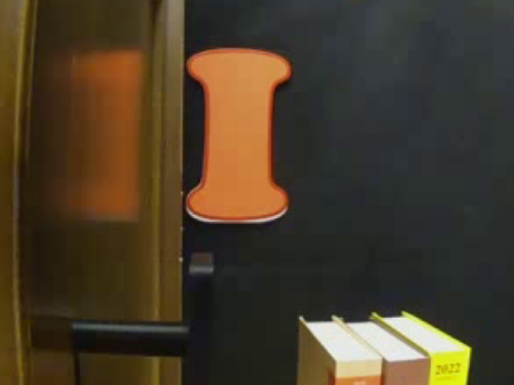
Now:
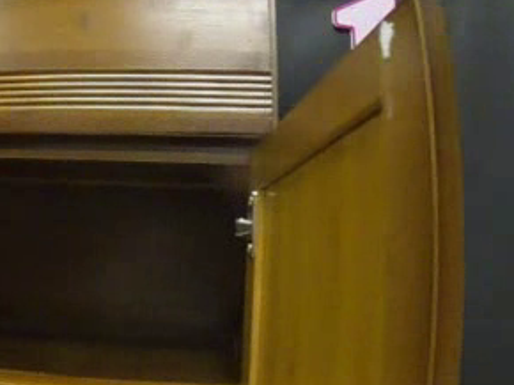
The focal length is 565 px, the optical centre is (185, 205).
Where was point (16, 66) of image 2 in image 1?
out of view
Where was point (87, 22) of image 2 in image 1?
out of view
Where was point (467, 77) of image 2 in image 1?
out of view
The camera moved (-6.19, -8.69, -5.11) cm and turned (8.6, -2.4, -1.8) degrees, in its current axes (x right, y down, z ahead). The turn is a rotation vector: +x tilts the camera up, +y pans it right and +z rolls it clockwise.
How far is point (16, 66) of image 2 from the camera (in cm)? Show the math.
Match in image 1: out of view, so can't triangulate
Estimated depth ≈ 49.7 cm
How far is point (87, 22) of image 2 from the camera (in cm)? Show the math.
Match in image 1: out of view, so can't triangulate
Estimated depth ≈ 50.5 cm
